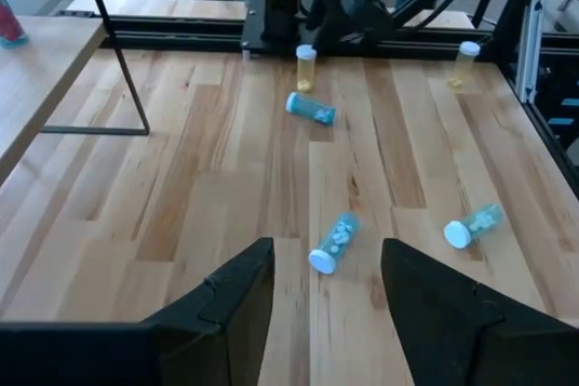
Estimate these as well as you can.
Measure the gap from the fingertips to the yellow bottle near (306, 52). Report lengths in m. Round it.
About 0.42 meters from the yellow bottle near (306, 52).
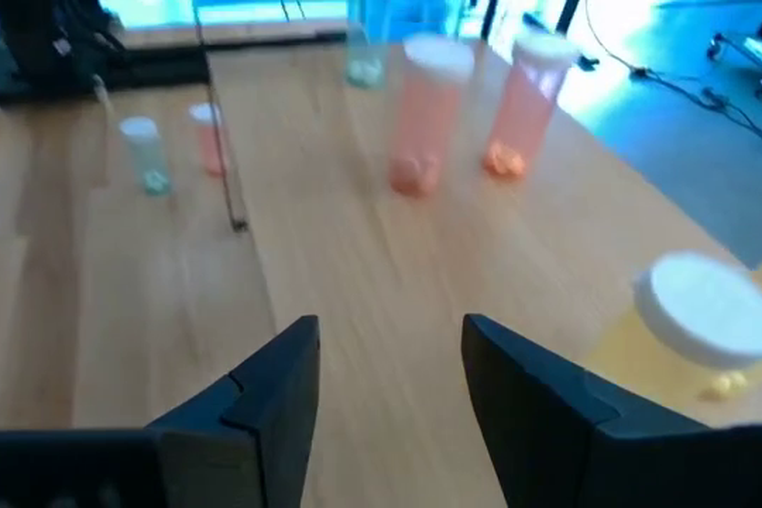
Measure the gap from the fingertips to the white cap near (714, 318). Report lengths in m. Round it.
About 0.07 meters from the white cap near (714, 318).
